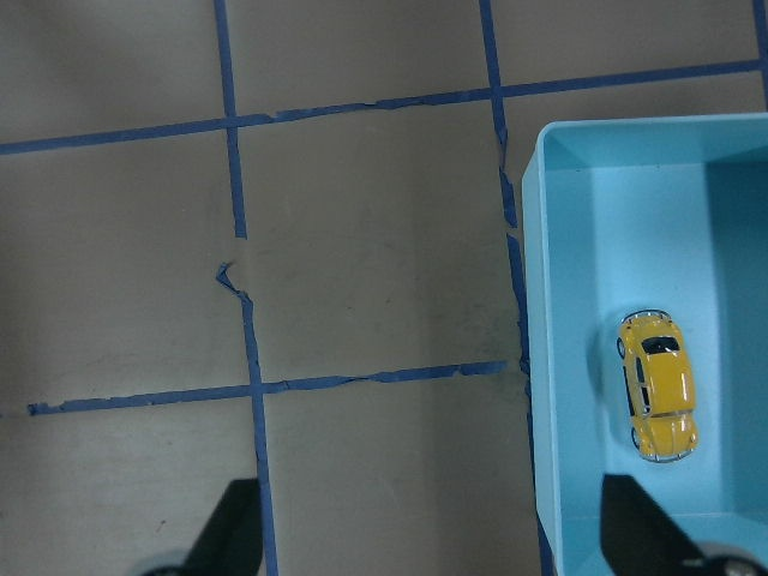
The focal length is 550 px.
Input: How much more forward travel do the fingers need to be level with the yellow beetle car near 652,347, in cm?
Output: 27.7
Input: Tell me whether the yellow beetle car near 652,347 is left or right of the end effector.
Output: right
